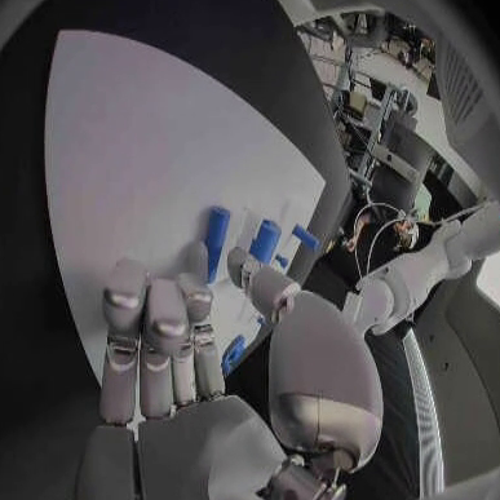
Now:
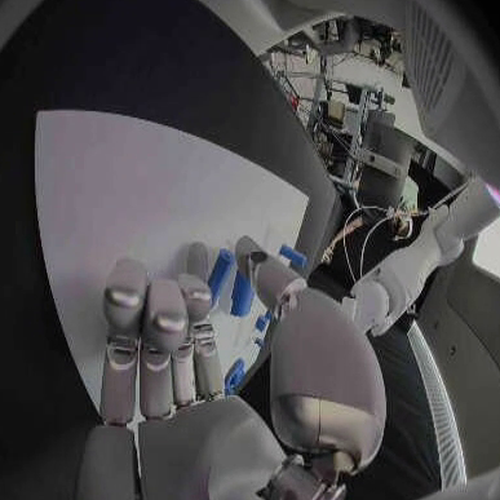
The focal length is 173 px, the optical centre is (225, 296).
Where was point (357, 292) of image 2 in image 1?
[362, 288]
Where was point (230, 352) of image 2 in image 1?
[231, 327]
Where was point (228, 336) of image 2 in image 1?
[229, 312]
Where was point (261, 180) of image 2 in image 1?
[283, 150]
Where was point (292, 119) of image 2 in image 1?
[319, 94]
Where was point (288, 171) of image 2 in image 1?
[310, 148]
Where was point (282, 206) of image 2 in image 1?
[299, 183]
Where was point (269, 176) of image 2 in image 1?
[291, 148]
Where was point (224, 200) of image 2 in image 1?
[243, 163]
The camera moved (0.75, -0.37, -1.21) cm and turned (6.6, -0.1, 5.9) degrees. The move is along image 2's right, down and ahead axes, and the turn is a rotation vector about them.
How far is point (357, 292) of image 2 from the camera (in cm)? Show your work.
Same point in image 1: (362, 288)
Lens distortion: too large to triangulate
Depth by eye ≈ 35.8 cm
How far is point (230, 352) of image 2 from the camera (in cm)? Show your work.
Same point in image 1: (231, 327)
Lens distortion: too large to triangulate
Depth by eye ≈ 29.7 cm
